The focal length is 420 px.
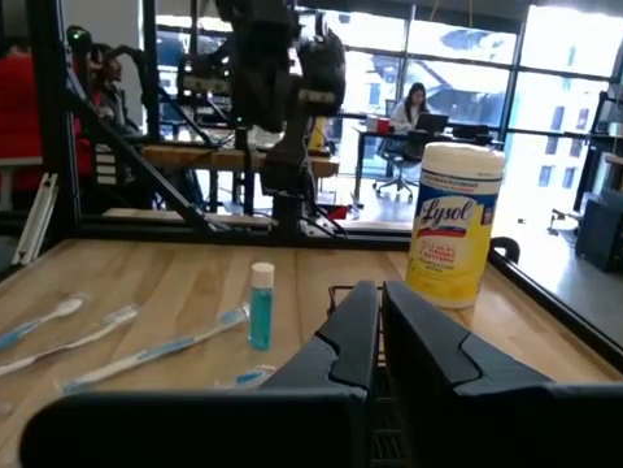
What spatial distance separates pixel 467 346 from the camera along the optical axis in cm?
6.8

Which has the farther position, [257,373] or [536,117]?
[536,117]

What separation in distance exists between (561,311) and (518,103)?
4511 millimetres

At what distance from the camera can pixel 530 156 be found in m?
4.40

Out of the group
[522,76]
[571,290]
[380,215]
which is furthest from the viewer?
[522,76]

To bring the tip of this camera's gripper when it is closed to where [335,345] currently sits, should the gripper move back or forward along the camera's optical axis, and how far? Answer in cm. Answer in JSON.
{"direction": "back", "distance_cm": 3.8}

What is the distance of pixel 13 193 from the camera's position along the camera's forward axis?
1976mm

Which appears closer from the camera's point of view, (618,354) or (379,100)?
(618,354)

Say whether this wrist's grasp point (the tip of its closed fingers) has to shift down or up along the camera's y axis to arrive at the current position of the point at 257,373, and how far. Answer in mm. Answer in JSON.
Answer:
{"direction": "down", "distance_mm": 114}

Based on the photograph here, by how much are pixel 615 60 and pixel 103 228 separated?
5321mm

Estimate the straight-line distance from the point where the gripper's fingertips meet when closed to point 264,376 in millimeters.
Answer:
319

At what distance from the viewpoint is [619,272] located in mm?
2884

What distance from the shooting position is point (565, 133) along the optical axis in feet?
13.72

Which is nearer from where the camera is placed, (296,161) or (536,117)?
(296,161)

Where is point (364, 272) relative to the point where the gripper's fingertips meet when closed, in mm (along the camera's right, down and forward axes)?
(64, 43, 552)

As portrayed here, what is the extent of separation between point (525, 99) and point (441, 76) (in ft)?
3.12

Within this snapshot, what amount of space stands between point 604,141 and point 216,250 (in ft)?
12.72

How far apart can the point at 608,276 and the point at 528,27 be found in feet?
9.02

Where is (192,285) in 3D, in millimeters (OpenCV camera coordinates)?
(-159, 69, 584)

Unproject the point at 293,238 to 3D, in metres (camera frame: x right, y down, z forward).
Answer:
(-0.029, 0.008, 0.744)

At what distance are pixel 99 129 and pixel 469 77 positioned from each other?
14.429ft

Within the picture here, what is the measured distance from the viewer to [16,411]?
13.84 inches

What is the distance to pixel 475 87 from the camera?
4.33 meters

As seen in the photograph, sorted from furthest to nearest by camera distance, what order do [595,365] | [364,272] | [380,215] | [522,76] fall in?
[522,76]
[380,215]
[364,272]
[595,365]

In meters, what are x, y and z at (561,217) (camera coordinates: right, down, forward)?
(2.285, -0.148, 3.659)

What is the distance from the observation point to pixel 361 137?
3.75m

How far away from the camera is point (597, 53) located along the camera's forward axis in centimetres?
417.0
